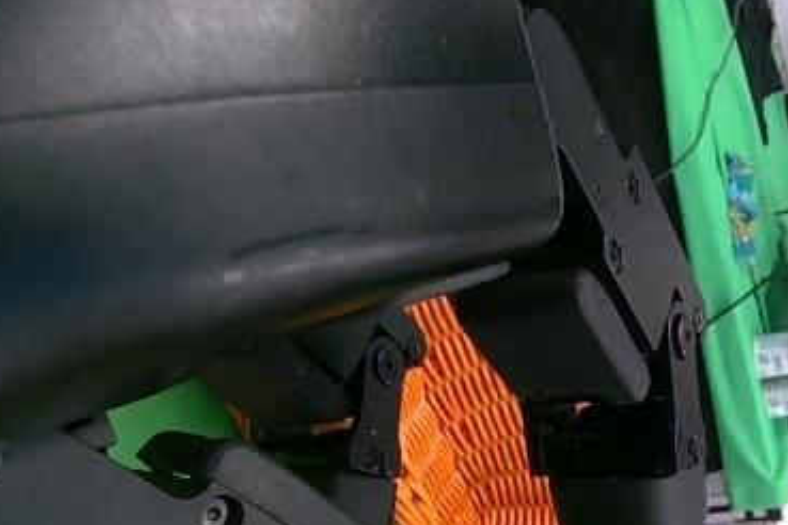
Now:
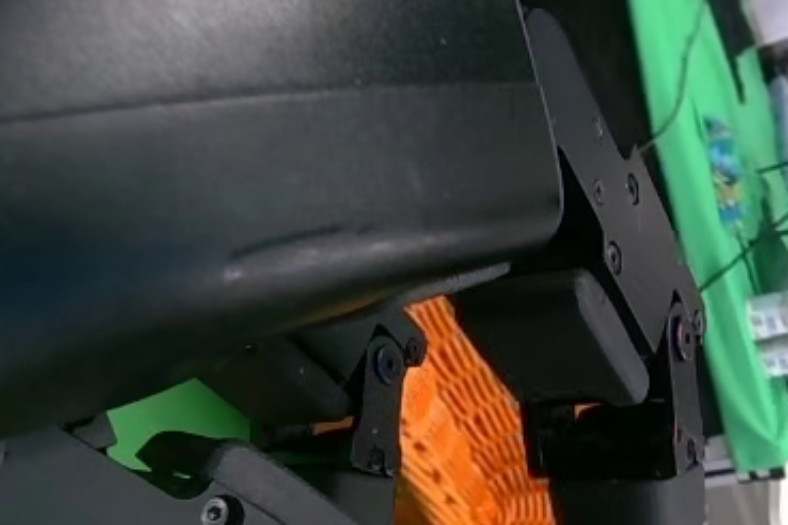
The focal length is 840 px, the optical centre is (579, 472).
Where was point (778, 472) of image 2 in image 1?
[775, 514]
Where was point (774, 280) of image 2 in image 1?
[784, 320]
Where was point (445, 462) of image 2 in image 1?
[423, 469]
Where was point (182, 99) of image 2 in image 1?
on the gripper
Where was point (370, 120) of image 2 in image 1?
on the gripper
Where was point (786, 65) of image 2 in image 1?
out of view
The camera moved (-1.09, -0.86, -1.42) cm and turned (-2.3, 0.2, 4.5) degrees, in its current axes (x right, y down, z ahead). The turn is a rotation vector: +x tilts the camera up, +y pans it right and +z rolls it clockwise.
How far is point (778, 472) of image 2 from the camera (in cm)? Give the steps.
In image 1: (775, 514)
Lens distortion: small
Corrected for the turn = (775, 514) rotated by (2.3, -0.2, -4.5) degrees = (773, 465)
Shift in y = 465 - 472 = -7 px, too small to triangulate
Depth by eye: about 107.6 cm
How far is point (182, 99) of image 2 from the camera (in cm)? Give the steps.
In image 1: it moves with the camera, so can't triangulate
Depth by eye: about 6.0 cm
